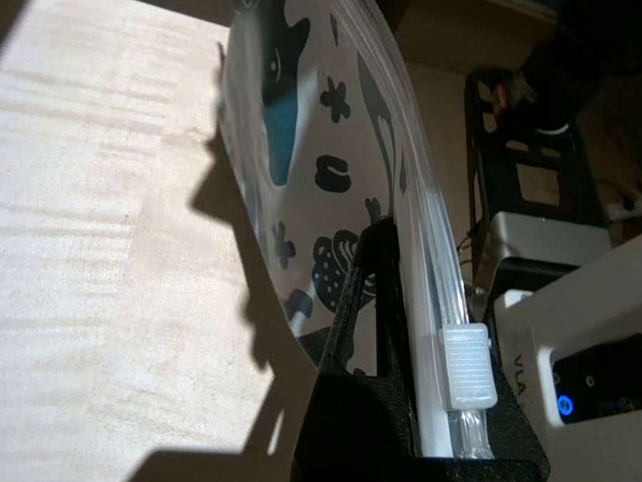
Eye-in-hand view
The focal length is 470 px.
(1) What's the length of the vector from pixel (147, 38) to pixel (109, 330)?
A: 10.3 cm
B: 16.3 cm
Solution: B
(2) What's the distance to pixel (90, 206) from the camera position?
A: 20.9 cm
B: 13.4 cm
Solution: A
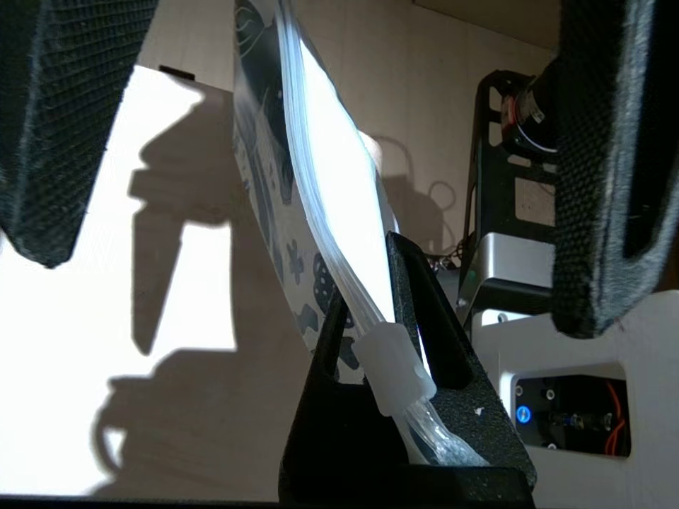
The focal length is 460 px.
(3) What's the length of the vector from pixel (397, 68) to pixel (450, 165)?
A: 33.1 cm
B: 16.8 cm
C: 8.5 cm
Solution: A
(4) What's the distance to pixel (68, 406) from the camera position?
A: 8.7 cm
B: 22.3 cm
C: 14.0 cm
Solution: B
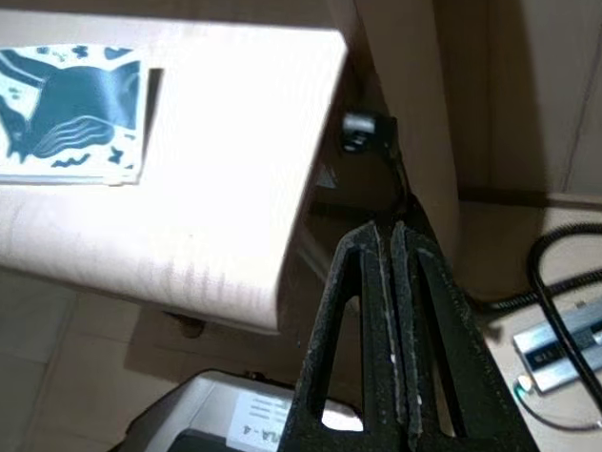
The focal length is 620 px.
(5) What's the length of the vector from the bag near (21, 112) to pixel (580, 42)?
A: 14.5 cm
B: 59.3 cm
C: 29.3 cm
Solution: B
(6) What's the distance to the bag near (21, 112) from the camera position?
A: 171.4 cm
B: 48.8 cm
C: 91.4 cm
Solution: B
